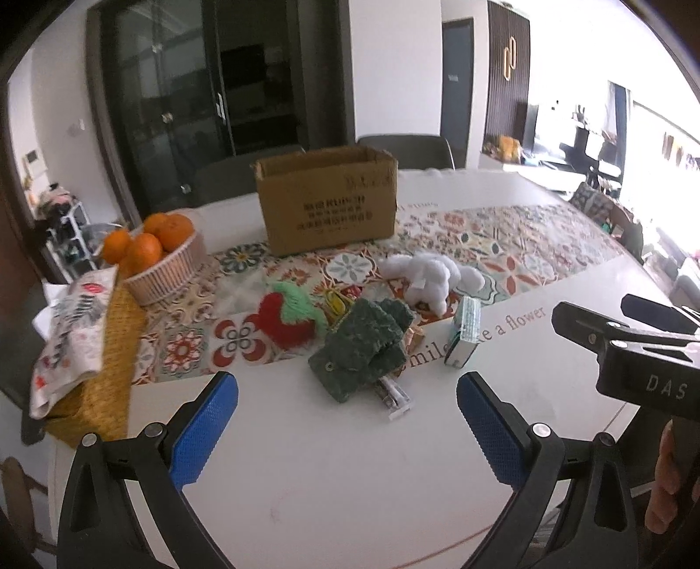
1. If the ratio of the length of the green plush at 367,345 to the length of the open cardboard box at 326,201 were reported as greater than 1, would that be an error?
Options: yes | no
yes
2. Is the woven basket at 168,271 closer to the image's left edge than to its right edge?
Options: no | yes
yes
